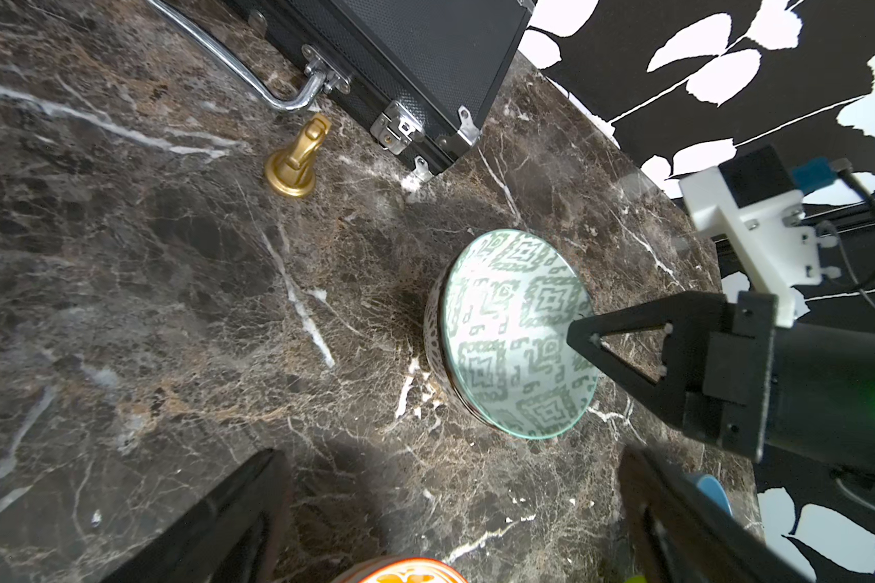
You're trying to reach the pale patterned bowl at (509, 295). Move left or right?
Right.
You're trying to reach the small gold chess knight. Move left or right?
Left.
How far is the pale patterned bowl at (509, 295) in front of your fingers, counting only the direction they point? Answer in inches. No need to be exact.
Approximately 6 inches.
how about the small gold chess knight, up or down from the gripper axis in the gripper cam?
Up.
How far does the hand have to reach forward to get level with the small gold chess knight? Answer in inches. No need to be exact.
Approximately 5 inches.
